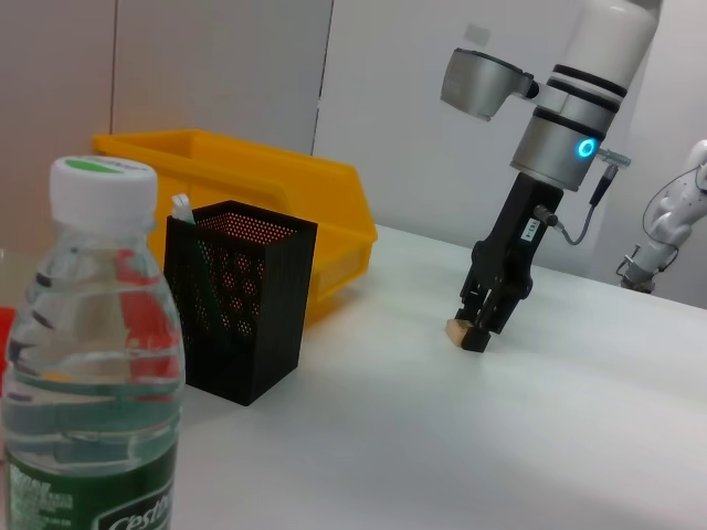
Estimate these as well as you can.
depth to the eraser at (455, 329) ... 57.9 cm
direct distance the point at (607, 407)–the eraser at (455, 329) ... 13.5 cm
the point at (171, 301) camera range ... 24.0 cm
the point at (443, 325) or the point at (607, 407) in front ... The point at (607, 407)
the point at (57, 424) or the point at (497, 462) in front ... The point at (57, 424)
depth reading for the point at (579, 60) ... 48.6 cm
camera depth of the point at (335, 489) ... 36.3 cm
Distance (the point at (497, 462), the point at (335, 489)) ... 11.0 cm
